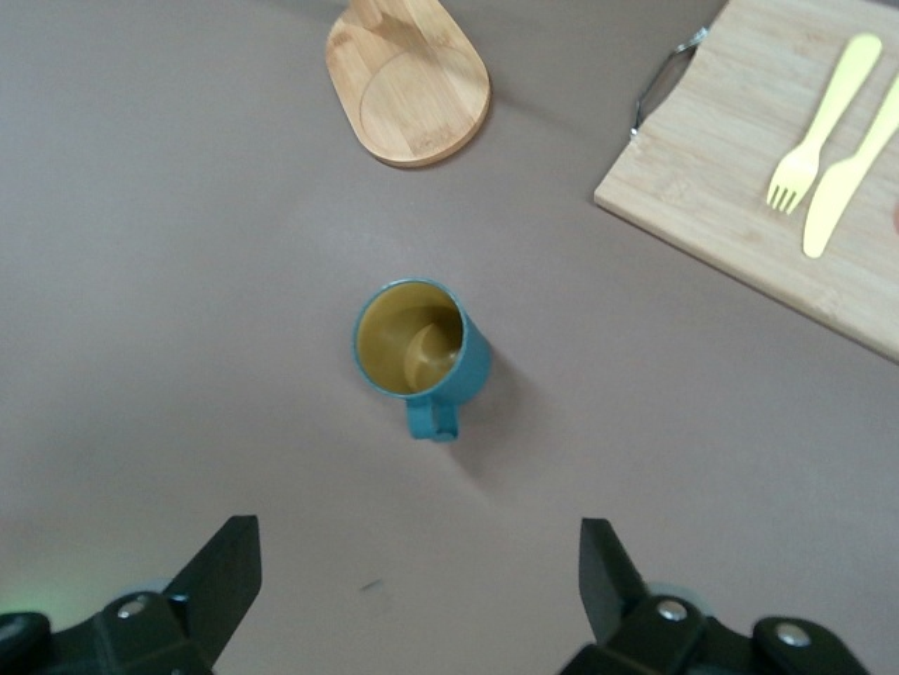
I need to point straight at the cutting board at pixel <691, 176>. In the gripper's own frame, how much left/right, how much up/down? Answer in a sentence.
Go 195 mm right and 169 mm up.
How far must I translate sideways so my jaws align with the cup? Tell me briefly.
19 mm left.
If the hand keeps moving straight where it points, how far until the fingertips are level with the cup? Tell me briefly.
297 mm or so.
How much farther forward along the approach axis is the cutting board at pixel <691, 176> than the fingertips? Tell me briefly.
Estimated 274 mm.
